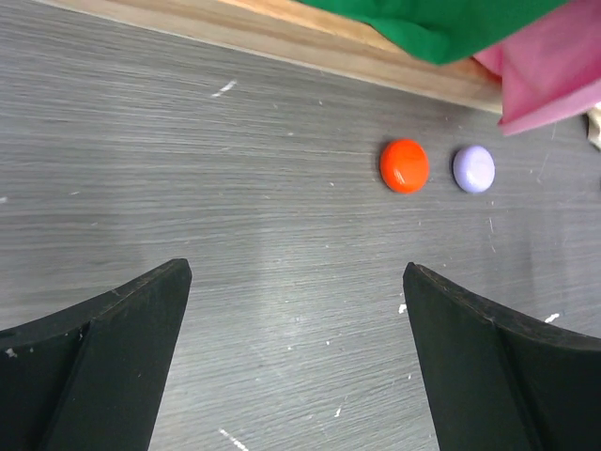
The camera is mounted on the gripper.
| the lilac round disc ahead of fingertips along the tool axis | 7.8 inches |
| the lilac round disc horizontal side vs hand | right |
